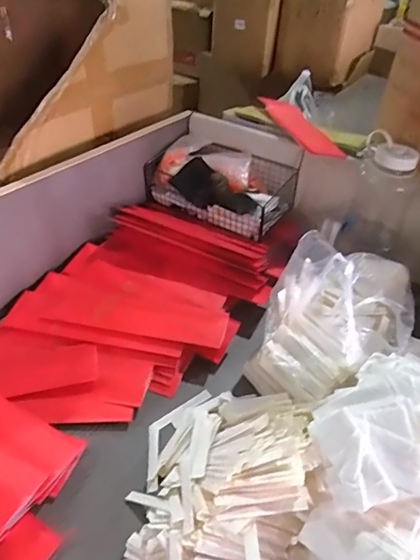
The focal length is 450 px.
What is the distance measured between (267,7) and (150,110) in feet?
3.52

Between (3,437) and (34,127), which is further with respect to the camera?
(34,127)

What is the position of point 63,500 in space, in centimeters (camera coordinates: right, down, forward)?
(-16.6, 25.1, 50.8)

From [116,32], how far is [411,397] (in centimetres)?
74.8

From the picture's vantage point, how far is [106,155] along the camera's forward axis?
0.80 meters

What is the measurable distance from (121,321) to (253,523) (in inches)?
13.59

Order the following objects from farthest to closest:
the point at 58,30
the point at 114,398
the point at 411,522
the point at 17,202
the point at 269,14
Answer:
the point at 269,14, the point at 58,30, the point at 17,202, the point at 114,398, the point at 411,522

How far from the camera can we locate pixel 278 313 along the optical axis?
23.98 inches

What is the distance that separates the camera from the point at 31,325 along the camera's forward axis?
27.34 inches

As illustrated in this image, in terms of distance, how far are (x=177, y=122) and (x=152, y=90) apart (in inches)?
3.27

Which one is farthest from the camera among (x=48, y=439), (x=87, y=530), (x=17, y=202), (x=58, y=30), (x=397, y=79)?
(x=58, y=30)

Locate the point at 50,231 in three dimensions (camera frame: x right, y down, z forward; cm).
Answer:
(-26.4, -8.0, 74.2)

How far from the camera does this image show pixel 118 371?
0.63 meters

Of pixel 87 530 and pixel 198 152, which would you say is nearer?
pixel 87 530

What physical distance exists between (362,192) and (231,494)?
0.55m

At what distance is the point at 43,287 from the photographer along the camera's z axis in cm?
73.6

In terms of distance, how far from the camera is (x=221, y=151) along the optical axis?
89.2cm

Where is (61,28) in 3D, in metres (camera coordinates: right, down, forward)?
(-0.344, -0.581, 1.034)

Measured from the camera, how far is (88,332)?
2.202ft

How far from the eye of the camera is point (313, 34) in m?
1.72

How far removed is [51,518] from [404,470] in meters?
0.38

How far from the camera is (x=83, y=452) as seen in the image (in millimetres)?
549

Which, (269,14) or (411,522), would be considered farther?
(269,14)
